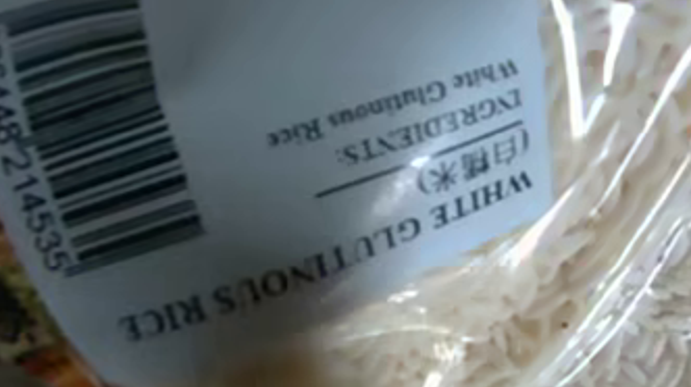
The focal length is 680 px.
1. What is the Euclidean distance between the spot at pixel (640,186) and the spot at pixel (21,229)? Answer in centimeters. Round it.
8cm.
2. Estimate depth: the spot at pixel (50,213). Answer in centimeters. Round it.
7cm.
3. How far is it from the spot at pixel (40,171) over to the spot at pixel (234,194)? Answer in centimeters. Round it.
2cm.
